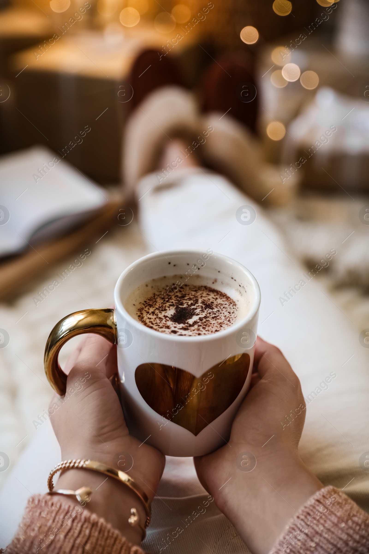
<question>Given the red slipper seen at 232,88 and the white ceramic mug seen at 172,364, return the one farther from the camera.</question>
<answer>red slipper</answer>
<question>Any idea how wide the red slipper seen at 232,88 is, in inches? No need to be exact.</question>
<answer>3</answer>
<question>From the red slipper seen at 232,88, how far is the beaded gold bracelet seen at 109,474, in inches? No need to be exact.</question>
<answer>27</answer>
